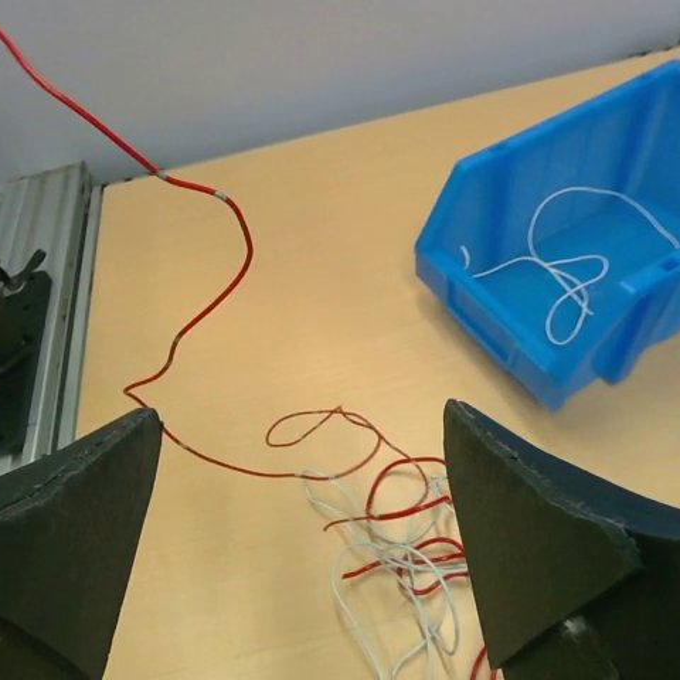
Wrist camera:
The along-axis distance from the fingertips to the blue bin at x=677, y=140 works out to 0.314 m.
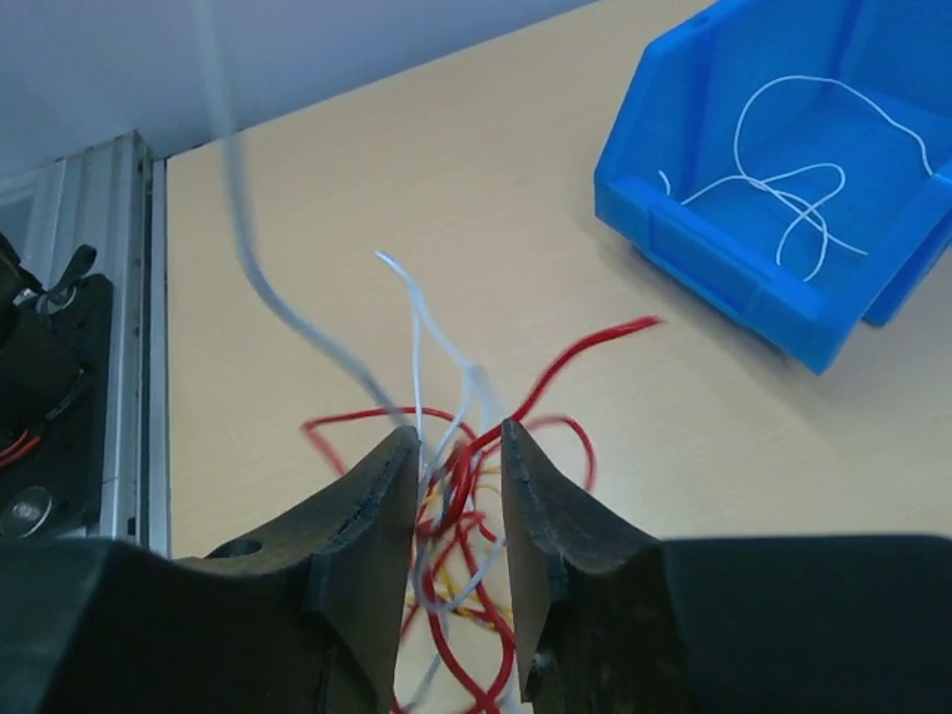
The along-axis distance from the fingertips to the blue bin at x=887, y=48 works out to 0.305 m.
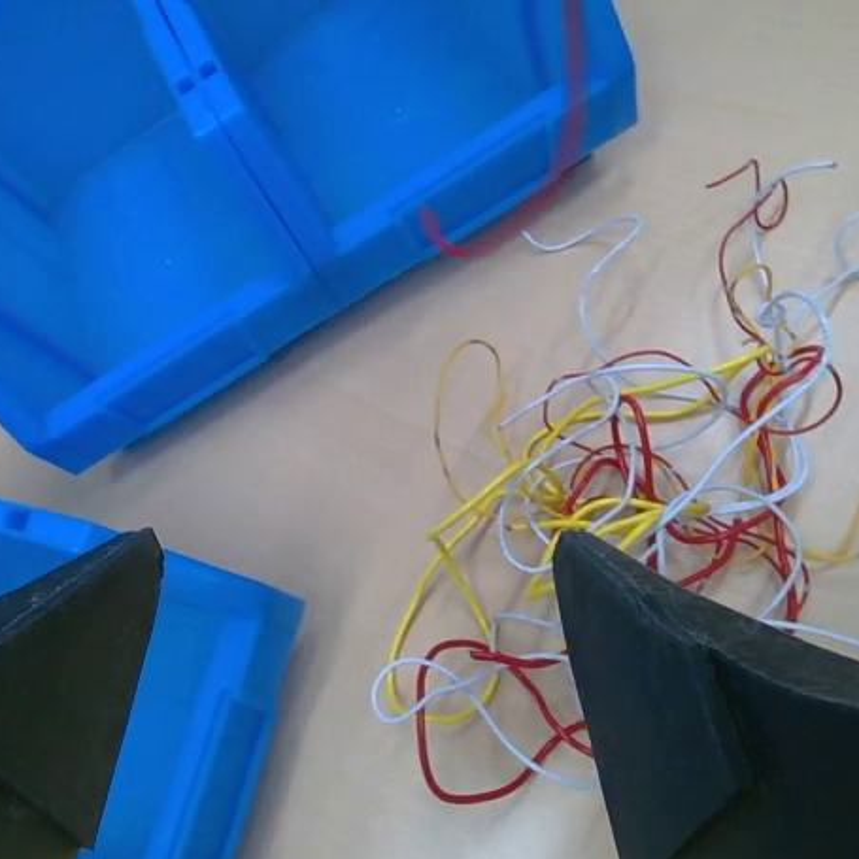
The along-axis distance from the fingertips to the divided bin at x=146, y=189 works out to 0.327 m.
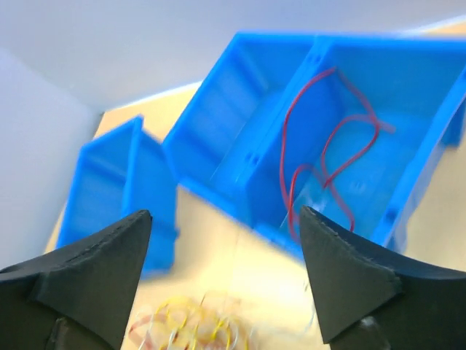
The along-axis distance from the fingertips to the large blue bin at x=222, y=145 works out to 0.254 m.
